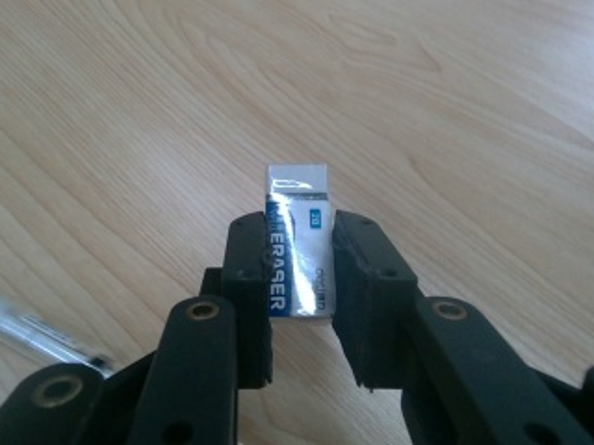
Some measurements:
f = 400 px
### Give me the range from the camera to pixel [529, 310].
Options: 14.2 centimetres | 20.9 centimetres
14.2 centimetres

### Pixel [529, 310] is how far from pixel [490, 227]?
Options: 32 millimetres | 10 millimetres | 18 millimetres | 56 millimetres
32 millimetres

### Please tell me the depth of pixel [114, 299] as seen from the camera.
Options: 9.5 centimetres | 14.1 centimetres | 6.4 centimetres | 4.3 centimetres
14.1 centimetres

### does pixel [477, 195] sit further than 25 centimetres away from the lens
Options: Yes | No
No

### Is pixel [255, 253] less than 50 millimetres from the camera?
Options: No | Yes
No

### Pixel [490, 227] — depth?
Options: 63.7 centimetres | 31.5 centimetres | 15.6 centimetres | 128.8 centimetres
15.6 centimetres

